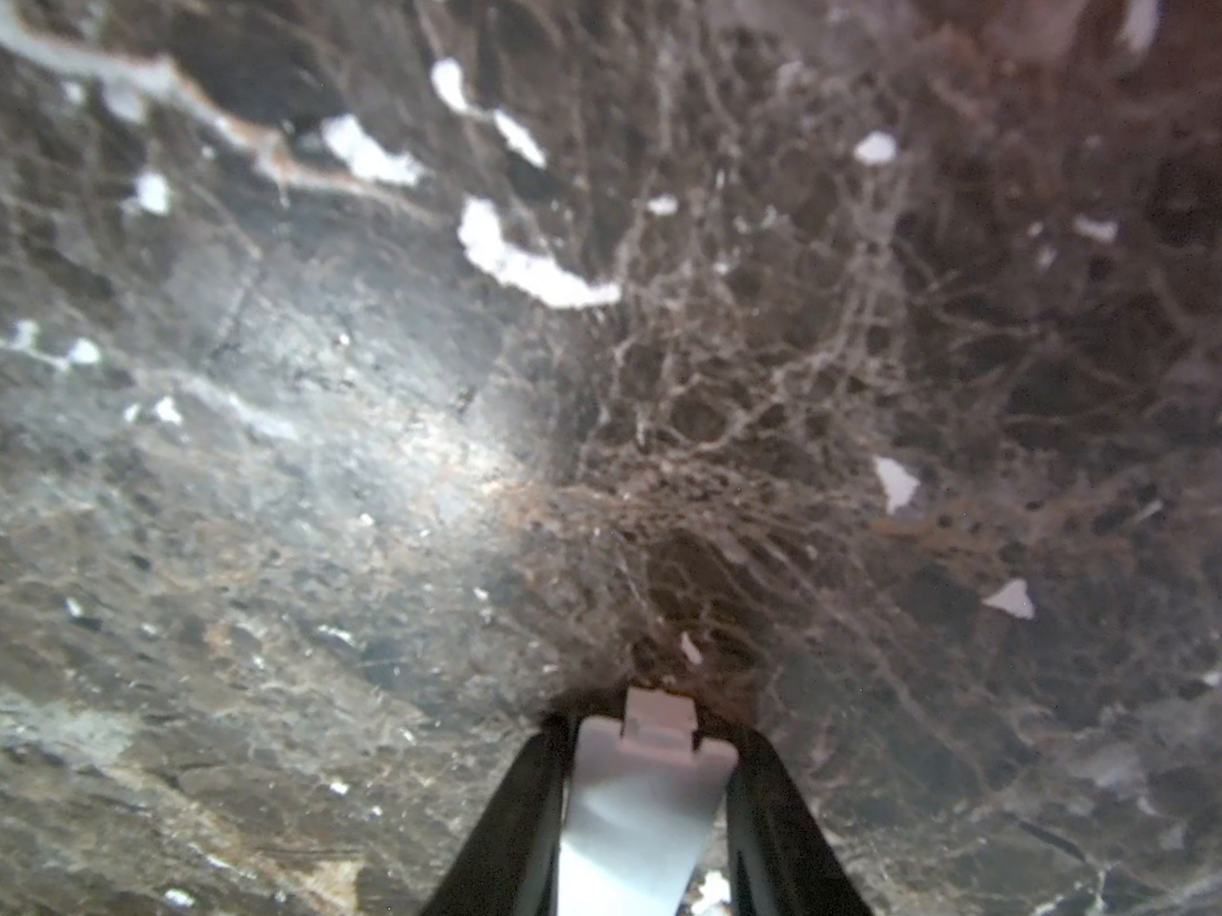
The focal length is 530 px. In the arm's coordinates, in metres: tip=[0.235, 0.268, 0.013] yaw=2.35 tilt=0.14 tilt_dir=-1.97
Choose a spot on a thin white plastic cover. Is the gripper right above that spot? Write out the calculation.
Thin white plastic cover: pixel (637, 822)
Where the gripper would land: (634, 762)
Gap right in the image ≈ 0.001 m
Gap up in the image ≈ -0.004 m
Image right, in the arm's axes = (cos(yaw), sin(yaw)) = (cos(2.35), sin(2.35)) = (-0.703, 0.711)
Image up, in the arm's axes = (-sin(yaw), cos(yaw)) = (-0.711, -0.703)
Move = gap right × image right + gap up × image up = 0.001 × (-0.703, 0.711) + (-0.004) × (-0.711, -0.703) = (0.002, 0.004) m
New position = tip + move = (0.235, 0.268) + (0.002, 0.004) = (0.237, 0.272) m
Length of the move = √(0.002² + 0.004²) = 0.004 m
Lined up (within 0.02 m)? 0.004 < 0.02, so yes
